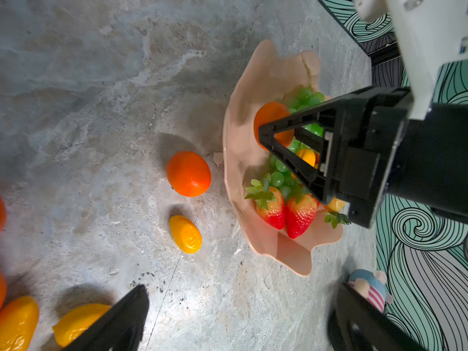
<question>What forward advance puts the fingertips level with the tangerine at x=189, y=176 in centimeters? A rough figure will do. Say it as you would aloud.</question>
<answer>Ten centimetres.</answer>
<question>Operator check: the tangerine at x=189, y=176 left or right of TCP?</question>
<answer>Left.</answer>
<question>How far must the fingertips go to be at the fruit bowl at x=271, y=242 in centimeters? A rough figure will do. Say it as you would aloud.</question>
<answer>Fourteen centimetres.</answer>
